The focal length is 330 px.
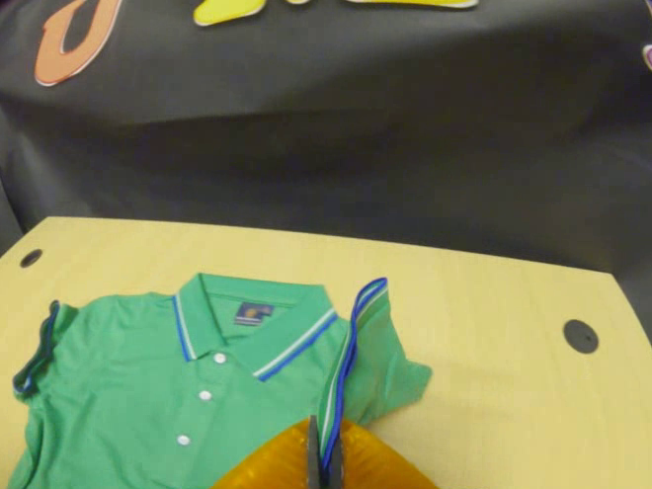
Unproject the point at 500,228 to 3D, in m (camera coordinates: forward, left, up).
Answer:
(0.382, -0.234, 0.030)

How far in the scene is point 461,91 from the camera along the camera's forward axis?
0.289 meters

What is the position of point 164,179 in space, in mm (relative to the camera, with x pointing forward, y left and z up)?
(475, 268, 131)

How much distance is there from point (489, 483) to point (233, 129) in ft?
1.676

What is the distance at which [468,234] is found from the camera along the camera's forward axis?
1.323 ft

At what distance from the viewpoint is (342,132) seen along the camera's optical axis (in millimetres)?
363

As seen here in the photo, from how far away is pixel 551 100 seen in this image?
0.254 meters

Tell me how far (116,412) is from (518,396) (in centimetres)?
34.6

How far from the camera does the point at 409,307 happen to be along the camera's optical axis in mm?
307

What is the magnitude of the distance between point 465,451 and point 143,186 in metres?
0.617

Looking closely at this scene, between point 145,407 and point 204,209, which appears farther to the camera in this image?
point 204,209

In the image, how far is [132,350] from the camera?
24.8 cm

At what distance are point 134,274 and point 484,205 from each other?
45.7 centimetres

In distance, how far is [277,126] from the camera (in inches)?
14.84

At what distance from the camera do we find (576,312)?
0.957ft

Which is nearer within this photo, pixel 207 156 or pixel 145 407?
pixel 145 407

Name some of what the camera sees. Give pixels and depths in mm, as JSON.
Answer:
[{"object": "green shirt", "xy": [136, 411], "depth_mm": 190}, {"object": "table", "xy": [531, 392], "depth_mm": 210}, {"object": "collar", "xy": [249, 322], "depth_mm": 282}]

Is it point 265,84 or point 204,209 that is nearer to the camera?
point 265,84
